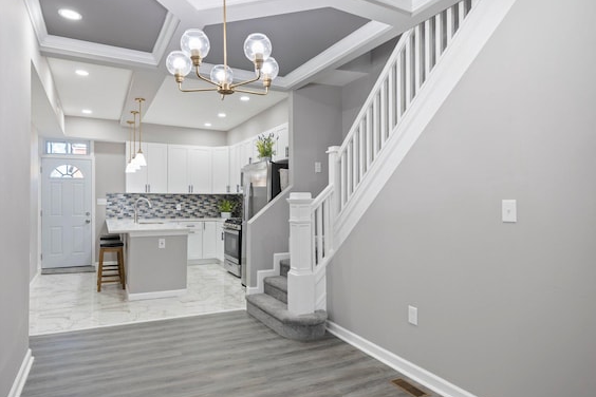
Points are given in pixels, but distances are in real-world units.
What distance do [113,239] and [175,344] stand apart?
313 centimetres

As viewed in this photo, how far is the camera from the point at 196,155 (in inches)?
305

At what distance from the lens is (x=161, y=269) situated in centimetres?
492

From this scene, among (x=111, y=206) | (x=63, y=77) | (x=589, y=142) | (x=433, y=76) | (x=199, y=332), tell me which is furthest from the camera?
(x=111, y=206)

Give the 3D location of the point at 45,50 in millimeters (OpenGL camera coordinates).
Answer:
(-2328, 1370, -3416)

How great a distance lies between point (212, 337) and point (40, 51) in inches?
122

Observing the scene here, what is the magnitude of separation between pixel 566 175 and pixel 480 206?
51 cm

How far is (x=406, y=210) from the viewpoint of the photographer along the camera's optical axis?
9.61 ft

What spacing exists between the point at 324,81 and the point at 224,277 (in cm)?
356

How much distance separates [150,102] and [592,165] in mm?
5218

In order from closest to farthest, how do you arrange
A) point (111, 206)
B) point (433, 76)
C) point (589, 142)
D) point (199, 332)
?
point (589, 142)
point (433, 76)
point (199, 332)
point (111, 206)

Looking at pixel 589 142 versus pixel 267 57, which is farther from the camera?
pixel 267 57

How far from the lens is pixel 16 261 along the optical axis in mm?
2477

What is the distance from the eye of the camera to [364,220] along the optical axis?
3.36 meters

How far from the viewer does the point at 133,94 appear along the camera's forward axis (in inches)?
196

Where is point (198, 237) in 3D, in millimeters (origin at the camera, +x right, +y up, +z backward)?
(-1988, -766, -7481)

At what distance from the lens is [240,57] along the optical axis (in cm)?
398

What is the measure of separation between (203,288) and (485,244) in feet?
13.6

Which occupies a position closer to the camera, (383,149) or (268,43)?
(268,43)

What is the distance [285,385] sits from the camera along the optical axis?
8.58 feet

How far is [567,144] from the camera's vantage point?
196cm

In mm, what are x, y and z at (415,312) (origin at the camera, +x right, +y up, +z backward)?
(853, -826, -2805)

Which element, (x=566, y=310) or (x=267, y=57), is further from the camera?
(x=267, y=57)
